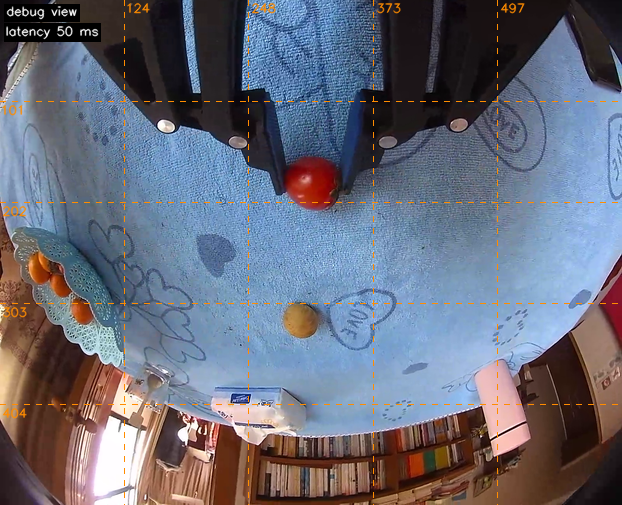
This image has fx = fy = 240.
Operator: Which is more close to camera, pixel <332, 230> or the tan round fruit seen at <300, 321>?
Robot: pixel <332, 230>
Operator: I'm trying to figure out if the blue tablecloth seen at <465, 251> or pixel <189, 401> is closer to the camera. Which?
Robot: the blue tablecloth seen at <465, 251>
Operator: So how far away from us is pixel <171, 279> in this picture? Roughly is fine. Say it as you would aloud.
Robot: eighteen centimetres
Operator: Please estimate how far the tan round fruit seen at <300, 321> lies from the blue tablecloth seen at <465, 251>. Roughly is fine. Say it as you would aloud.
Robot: thirteen centimetres
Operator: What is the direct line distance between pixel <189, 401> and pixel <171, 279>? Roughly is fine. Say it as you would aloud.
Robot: thirty-eight centimetres
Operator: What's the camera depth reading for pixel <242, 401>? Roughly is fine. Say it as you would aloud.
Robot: twenty-eight centimetres
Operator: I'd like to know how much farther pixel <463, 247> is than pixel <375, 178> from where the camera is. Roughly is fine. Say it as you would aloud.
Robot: two centimetres
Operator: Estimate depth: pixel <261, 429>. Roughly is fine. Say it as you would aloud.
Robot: twenty-eight centimetres
